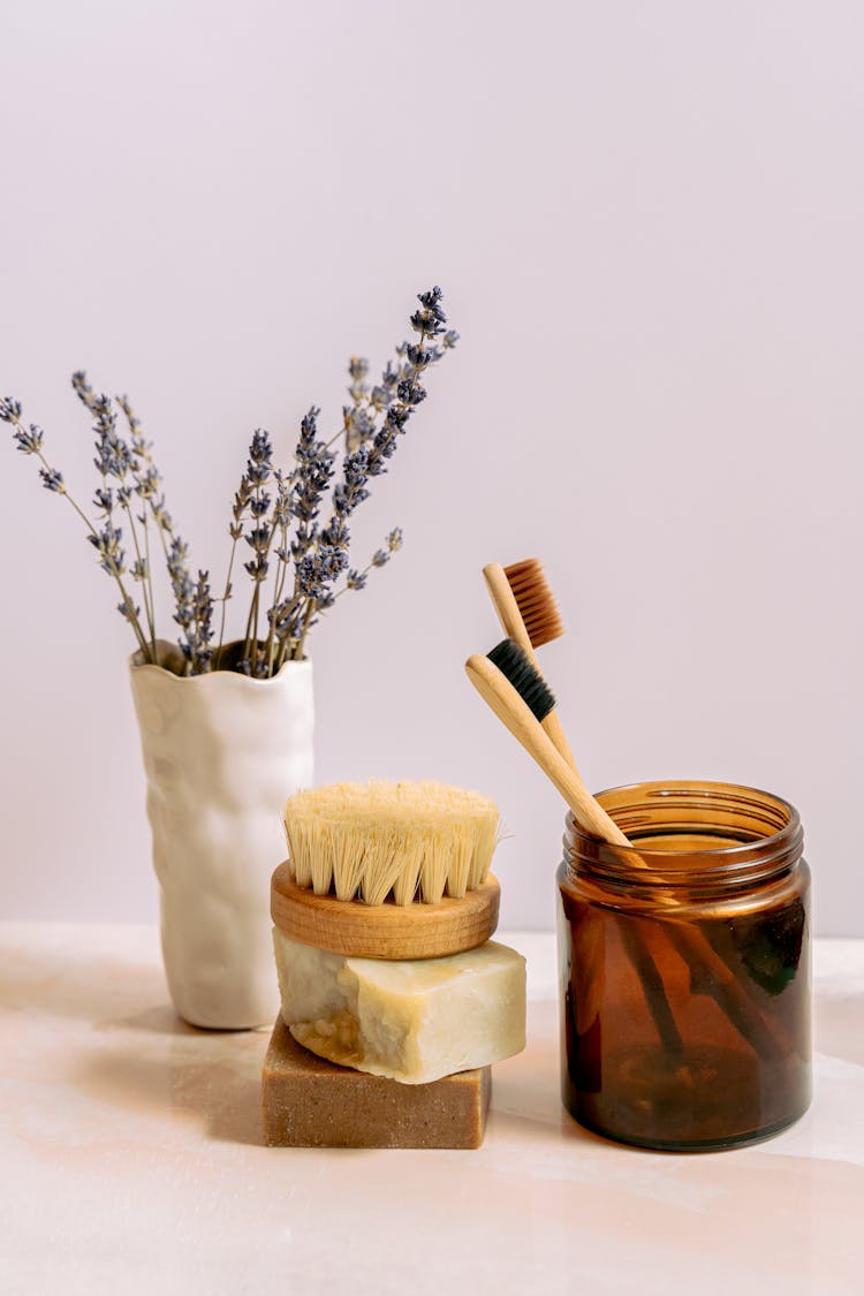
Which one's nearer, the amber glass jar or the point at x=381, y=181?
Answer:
The amber glass jar.
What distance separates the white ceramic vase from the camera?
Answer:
719mm.
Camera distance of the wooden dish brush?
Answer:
640mm.
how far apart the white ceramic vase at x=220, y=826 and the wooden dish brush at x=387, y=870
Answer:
96mm.
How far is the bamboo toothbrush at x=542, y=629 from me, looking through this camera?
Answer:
671mm.
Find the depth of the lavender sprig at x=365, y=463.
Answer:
694mm.
